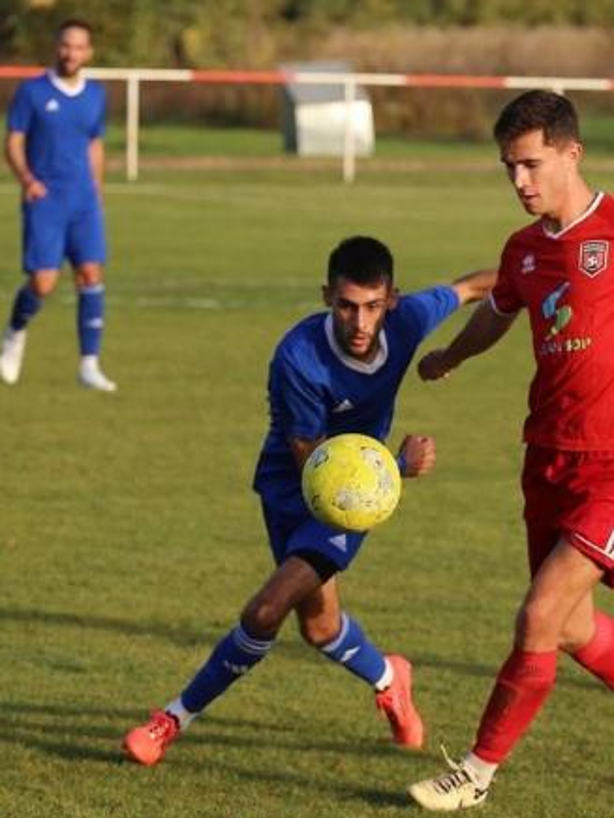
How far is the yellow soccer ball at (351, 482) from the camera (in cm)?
1367.2
